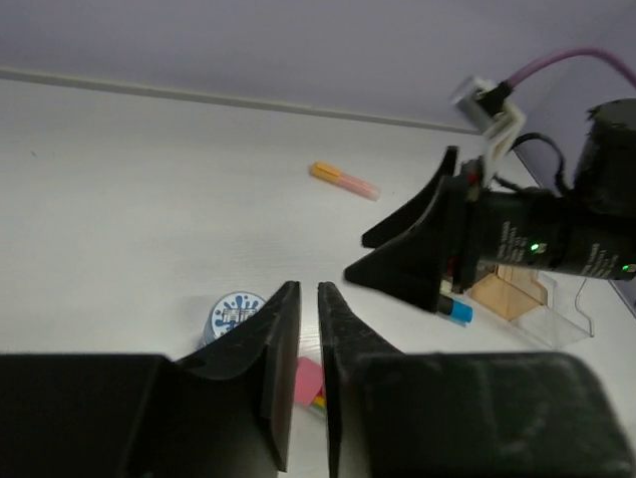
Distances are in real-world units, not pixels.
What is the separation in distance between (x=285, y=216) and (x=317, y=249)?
66 millimetres

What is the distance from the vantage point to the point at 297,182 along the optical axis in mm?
594

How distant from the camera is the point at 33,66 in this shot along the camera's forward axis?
55.4 centimetres

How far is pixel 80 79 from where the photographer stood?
0.58 m

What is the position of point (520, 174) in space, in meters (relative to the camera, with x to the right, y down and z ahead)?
(0.442, -0.141, 0.851)

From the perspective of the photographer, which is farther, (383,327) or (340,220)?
(340,220)

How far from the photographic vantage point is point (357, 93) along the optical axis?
2.486 feet

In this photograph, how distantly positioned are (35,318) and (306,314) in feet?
0.89

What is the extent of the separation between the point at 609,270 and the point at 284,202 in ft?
1.29

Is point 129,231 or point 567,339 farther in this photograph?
point 567,339

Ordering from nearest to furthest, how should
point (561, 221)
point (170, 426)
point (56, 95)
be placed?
point (170, 426) → point (561, 221) → point (56, 95)

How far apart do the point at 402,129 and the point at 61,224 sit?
615 millimetres

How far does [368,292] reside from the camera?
1.698 ft

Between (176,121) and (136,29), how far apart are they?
13.3cm

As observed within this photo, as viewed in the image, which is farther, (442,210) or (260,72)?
(260,72)

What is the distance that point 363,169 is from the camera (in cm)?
66.9

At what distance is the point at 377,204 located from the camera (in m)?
0.63

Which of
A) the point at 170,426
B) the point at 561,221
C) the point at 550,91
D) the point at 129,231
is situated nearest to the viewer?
the point at 170,426

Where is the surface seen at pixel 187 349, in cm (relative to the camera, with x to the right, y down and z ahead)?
(-13.2, 11.2, 39.4)

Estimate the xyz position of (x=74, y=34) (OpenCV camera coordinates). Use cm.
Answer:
(-33.4, -28.0, 54.1)

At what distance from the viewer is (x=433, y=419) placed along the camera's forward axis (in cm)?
3.0

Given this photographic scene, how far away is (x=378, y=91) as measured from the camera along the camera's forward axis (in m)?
0.77

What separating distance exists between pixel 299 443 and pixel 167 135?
1.433 ft
